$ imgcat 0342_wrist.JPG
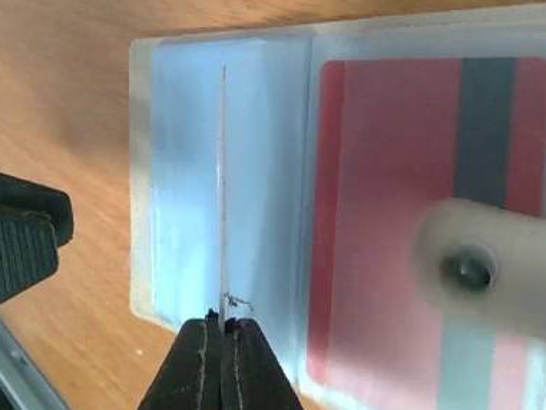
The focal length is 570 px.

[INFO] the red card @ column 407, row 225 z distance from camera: 0.135 m
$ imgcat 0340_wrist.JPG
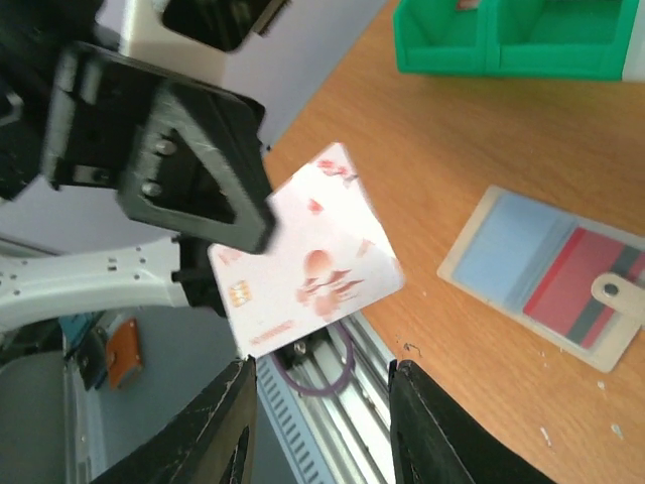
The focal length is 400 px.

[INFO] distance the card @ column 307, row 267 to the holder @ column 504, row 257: 0.272 m
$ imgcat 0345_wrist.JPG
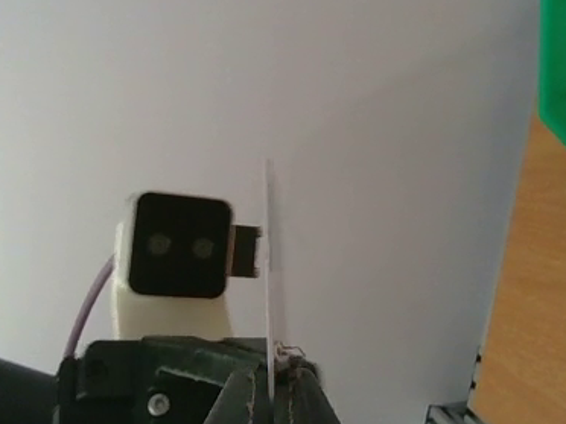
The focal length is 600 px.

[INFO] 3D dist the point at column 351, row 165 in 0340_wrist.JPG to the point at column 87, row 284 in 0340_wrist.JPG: 0.359 m
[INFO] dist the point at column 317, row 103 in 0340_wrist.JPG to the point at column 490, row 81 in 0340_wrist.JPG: 0.272 m
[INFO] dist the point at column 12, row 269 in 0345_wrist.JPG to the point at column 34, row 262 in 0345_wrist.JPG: 0.022 m
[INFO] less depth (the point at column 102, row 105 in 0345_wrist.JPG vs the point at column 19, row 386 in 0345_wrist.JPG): the point at column 19, row 386 in 0345_wrist.JPG
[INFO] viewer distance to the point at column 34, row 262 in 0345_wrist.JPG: 0.605 m
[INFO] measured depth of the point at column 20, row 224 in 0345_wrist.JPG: 0.599 m
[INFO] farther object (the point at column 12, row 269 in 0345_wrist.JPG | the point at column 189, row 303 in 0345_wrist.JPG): the point at column 12, row 269 in 0345_wrist.JPG
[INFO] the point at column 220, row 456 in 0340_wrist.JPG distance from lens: 0.070 m
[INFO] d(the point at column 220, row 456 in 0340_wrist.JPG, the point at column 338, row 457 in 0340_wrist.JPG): 0.373 m
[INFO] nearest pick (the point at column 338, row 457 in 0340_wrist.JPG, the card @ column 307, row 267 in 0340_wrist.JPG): the card @ column 307, row 267 in 0340_wrist.JPG
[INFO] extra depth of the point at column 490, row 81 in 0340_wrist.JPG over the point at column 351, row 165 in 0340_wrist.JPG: 0.305 m
